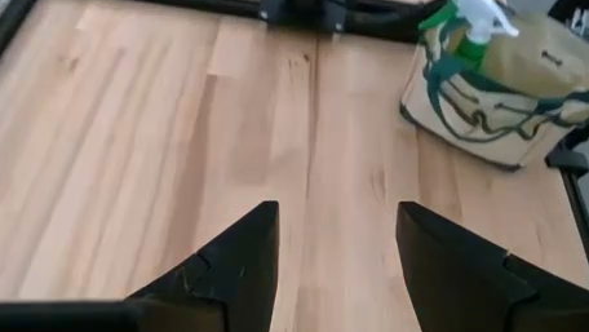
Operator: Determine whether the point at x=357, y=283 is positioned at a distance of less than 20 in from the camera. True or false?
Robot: true
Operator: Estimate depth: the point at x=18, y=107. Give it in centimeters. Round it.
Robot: about 48 cm
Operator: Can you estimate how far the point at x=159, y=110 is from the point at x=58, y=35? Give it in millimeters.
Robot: about 180 mm
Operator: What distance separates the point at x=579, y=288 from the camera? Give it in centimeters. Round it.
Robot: about 6 cm
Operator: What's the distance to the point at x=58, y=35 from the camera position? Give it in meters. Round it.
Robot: about 0.54 m
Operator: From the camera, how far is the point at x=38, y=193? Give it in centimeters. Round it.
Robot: about 43 cm
